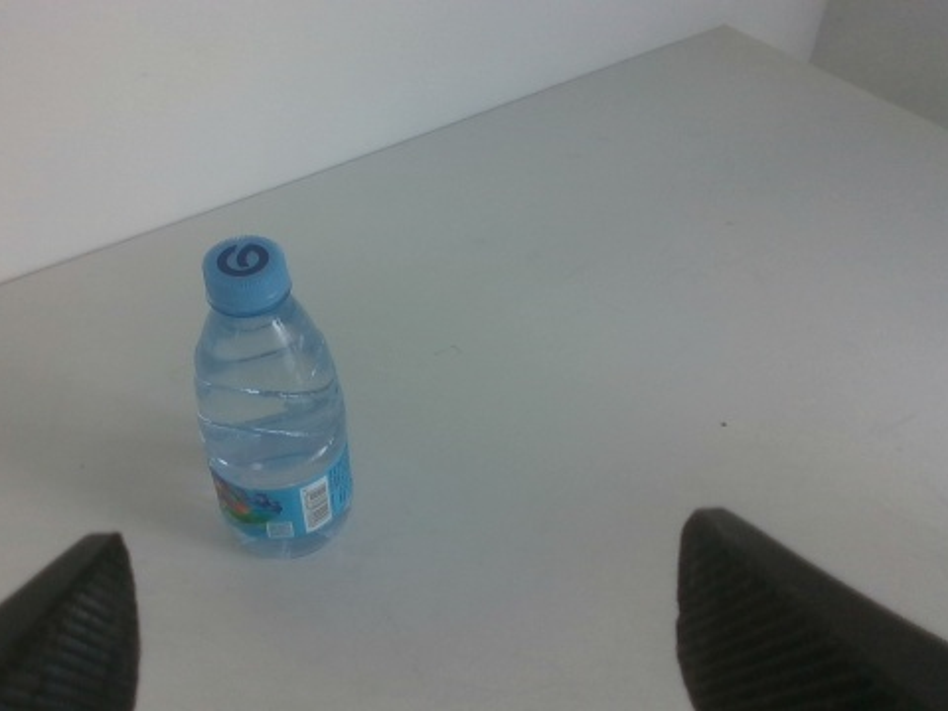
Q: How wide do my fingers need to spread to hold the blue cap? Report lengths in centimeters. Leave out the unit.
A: 2.9
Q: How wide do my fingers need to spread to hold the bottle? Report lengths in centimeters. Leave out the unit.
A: 5.9
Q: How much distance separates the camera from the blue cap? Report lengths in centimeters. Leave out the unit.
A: 33.2
